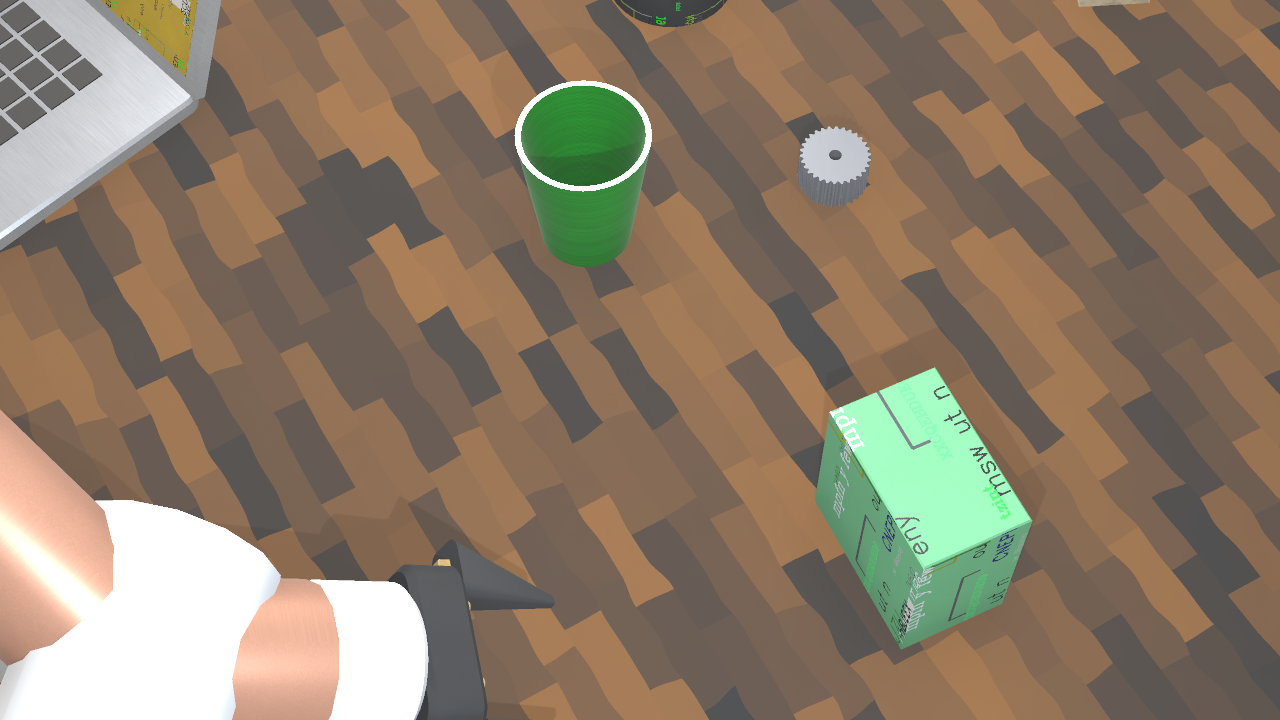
**What distance is the gear seen at x=833, y=166 from the camera at?
Options: 22.2 inches | 44.4 inches**
44.4 inches

**Depth reading at the box seen at x=919, y=507?
Options: 13.0 inches | 18.4 inches | 26.2 inches | 37.3 inches**
37.3 inches

**Find the depth of the cup seen at x=584, y=153.
Options: 124.4 inches | 44.0 inches | 209.2 inches | 73.9 inches**
44.0 inches

